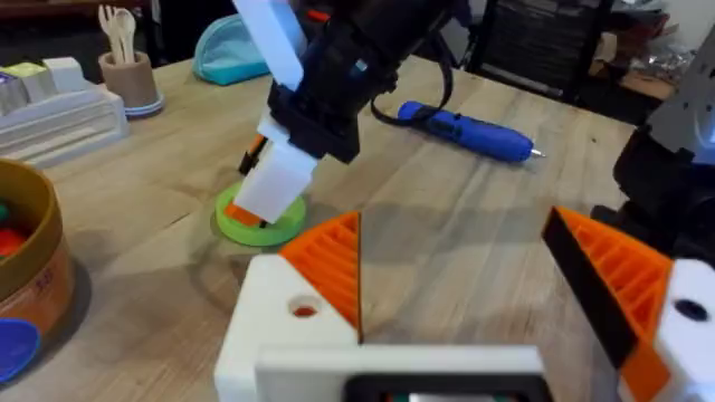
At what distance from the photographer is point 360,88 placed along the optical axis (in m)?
0.273

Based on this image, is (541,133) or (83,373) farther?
(541,133)

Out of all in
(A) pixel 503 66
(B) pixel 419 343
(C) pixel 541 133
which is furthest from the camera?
(A) pixel 503 66

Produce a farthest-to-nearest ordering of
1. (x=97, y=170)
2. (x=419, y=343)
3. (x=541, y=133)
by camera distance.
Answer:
(x=541, y=133) > (x=97, y=170) > (x=419, y=343)

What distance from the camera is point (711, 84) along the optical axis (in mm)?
309

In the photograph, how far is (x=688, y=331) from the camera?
109mm

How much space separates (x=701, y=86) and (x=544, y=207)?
22.8 cm

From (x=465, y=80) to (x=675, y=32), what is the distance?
1.426 m

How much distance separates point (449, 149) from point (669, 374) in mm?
526

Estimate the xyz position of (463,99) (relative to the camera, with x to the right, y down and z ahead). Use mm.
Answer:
(207, -201, 776)

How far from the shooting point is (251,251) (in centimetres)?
38.4

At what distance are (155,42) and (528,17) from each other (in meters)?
2.224

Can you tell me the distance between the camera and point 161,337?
0.990 feet

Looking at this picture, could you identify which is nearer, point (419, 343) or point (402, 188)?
point (419, 343)

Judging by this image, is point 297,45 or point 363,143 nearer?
point 297,45

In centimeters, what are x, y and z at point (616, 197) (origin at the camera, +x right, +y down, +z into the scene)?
(36.9, -1.1, 57.3)

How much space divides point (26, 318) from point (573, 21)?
68.60 inches

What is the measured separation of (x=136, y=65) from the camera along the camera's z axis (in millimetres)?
515

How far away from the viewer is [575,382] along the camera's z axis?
0.327m

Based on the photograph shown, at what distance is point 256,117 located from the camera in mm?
594

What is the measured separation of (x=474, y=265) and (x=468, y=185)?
14.9cm

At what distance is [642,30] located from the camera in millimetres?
1608

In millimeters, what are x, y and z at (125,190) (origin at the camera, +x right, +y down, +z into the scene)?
(-240, -15, 426)
